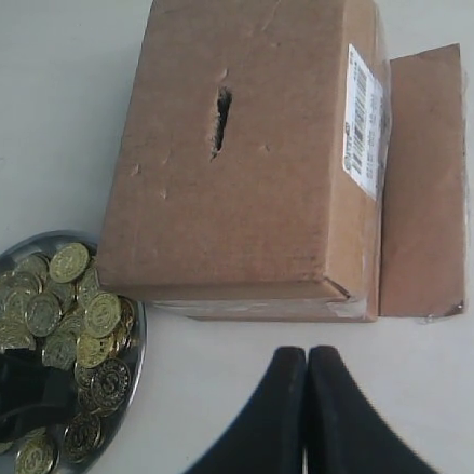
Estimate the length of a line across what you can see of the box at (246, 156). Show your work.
Real size ≈ 15.2 cm
Edges: (120, 148), (383, 165)
Size in the image = √((383 - 120)² + (165 - 148)²) = 264 px
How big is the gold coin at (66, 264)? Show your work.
Real size ≈ 3.4 cm
Edges: (52, 279), (84, 247)
Size in the image = √((84 - 52)² + (279 - 247)²) = 45 px
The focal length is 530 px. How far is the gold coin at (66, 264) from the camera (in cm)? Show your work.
Depth = focal length × real size / size in the image = 530 × 3.4 / 45 = 40.0 cm
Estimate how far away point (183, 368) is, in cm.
36.4
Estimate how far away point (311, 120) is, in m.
0.267
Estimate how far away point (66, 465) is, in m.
0.367
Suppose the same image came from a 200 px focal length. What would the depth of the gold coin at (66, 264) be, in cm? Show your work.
Depth = focal length × real size / size in the image = 200 × 3.4 / 45 = 15.1 cm
